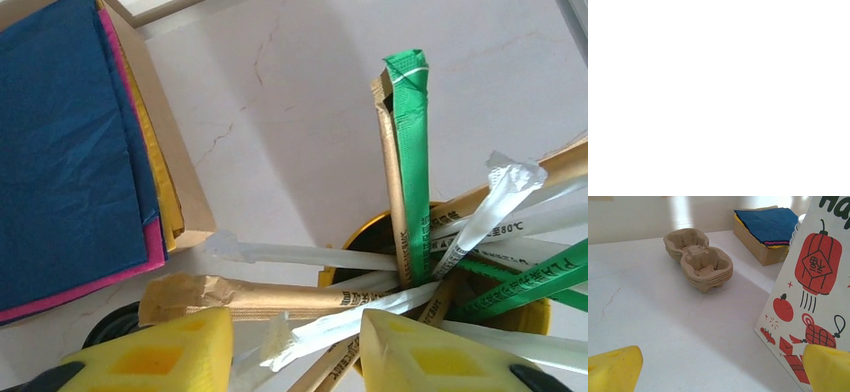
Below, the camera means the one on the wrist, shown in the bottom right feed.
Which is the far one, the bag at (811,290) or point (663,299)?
point (663,299)
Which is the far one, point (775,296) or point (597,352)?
point (597,352)
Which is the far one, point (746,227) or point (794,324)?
point (746,227)
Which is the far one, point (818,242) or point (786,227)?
point (786,227)
